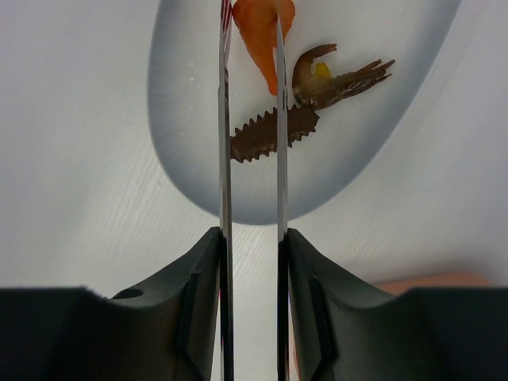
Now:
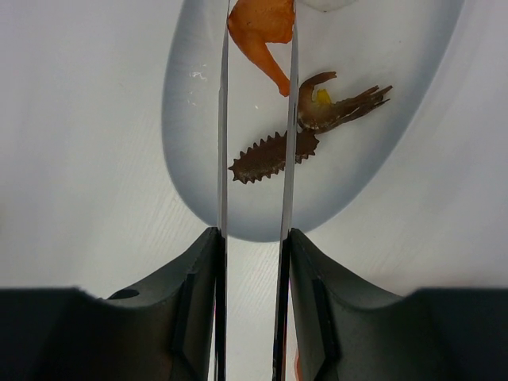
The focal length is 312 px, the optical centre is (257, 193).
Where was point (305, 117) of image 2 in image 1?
[304, 92]
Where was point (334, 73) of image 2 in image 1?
[334, 45]
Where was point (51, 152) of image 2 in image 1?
[14, 130]
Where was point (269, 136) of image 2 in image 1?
[266, 112]
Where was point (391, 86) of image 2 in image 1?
[394, 61]
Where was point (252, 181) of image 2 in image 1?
[249, 160]
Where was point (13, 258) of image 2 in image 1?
out of view
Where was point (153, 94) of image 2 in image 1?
[135, 65]
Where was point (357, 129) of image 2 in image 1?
[358, 105]
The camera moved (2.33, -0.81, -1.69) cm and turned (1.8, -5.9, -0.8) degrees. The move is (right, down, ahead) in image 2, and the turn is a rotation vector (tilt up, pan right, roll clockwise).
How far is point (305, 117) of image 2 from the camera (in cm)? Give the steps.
Same point in image 1: (304, 92)
Lens distortion: small
With the camera's turn undone = (304, 92) rotated by (-1.8, 5.9, 0.8) degrees = (338, 102)
Shift in x = 338 - 305 = 33 px
Pixels from centre = 338 - 257 = 81 px
Depth = (focal length × move right - pixels from centre × move ahead) / shift = (312 × 2.33 - 81 × (-1.69)) / 33 = (726.96 - (-136.89)) / 33 = 863.85 / 33 = 26.2 cm
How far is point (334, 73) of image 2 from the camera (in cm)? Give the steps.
Same point in image 1: (334, 45)
Lens distortion: small
With the camera's turn undone = (334, 45) rotated by (-1.8, 5.9, 0.8) degrees = (370, 54)
Shift in x = 370 - 334 = 36 px
Pixels from centre = 370 - 257 = 113 px
Depth = (focal length × move right - pixels from centre × move ahead) / shift = (312 × 2.33 - 113 × (-1.69)) / 36 = (726.96 - (-190.97)) / 36 = 917.93 / 36 = 25.5 cm
